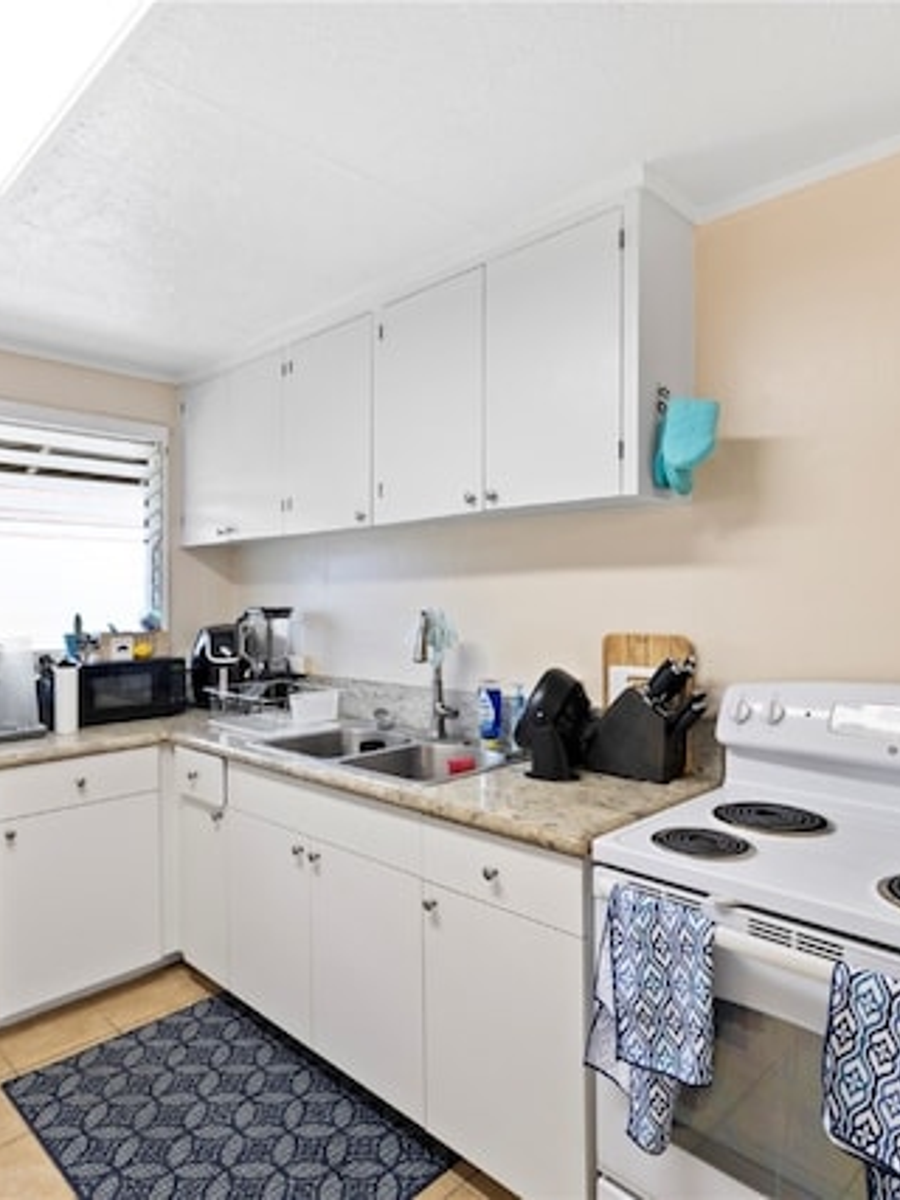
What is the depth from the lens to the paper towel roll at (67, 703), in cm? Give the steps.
Edges: (66, 664), (66, 735)
Real span across the line of sight ≈ 25.5 cm
Apparent span = 735 − 664 = 71 px
Focal length ≈ 770 px
Distance from the camera = focal length × real span / apparent span = 770 × 25.5 / 71 = 276.5 cm
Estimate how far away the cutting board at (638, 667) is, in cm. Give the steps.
Edges: (600, 688), (695, 645)
Real span across the line of sight ≈ 28.8 cm
Apparent span = √((695 − 600)² + (688 − 645)²) = 104 px
Distance from the camera = focal length × real span / apparent span = 770 × 28.8 / 104 = 213.2 cm
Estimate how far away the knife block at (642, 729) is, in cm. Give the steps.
Edges: (586, 743), (686, 743)
Real span across the line of sight ≈ 24.9 cm
Apparent span = 686 − 586 = 100 px
Distance from the camera = focal length × real span / apparent span = 770 × 24.9 / 100 = 191.7 cm
